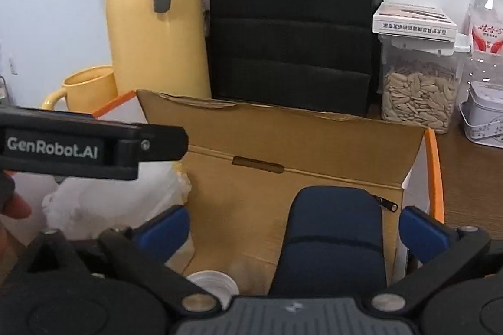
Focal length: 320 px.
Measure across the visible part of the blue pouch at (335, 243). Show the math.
Real size ≈ 7.0 cm
Edge pixels: (283, 240), (384, 247)
Size in the image = √((384 - 283)² + (247 - 240)²) = 101 px
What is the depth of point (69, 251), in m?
0.07
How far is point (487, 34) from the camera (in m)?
0.39
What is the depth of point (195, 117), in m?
0.34
